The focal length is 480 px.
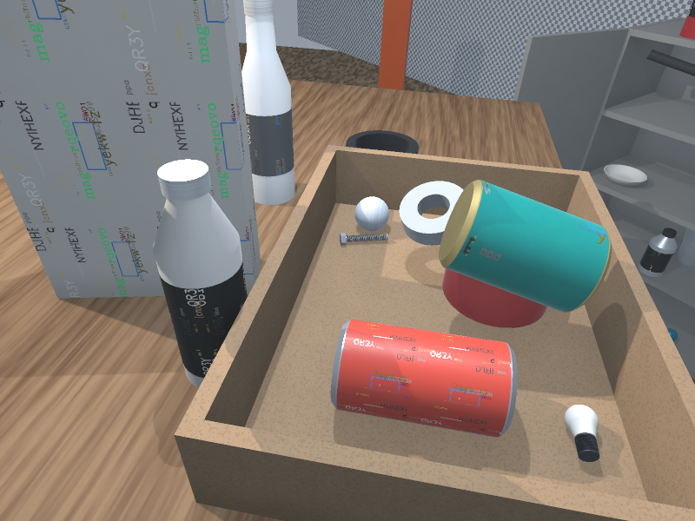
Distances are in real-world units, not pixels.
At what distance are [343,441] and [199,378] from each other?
12.1 cm

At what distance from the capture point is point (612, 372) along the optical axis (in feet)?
1.27

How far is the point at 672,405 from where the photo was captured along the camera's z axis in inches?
11.76

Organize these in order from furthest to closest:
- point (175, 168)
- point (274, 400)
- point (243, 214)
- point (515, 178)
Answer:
1. point (515, 178)
2. point (243, 214)
3. point (274, 400)
4. point (175, 168)

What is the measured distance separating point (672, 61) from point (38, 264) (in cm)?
134.0

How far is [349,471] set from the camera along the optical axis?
0.823 ft

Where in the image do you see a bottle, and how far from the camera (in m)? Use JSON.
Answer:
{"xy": [197, 265], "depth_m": 0.302}

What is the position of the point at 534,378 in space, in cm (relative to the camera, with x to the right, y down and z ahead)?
(15.3, 9.6, 39.1)

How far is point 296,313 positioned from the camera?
445mm

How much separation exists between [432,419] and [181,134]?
0.28m

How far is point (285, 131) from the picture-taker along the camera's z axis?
0.56m

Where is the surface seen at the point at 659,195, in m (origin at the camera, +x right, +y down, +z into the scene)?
(0.825, -0.171, 1.261)

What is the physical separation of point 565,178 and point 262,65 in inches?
14.05

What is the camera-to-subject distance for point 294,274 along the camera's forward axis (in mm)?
440

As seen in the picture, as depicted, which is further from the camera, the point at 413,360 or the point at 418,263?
the point at 418,263

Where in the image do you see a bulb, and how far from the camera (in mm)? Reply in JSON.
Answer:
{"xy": [583, 431], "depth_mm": 332}

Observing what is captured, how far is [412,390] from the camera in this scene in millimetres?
316

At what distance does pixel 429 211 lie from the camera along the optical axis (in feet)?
1.94

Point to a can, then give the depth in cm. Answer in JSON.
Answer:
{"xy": [425, 378], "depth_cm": 31.5}
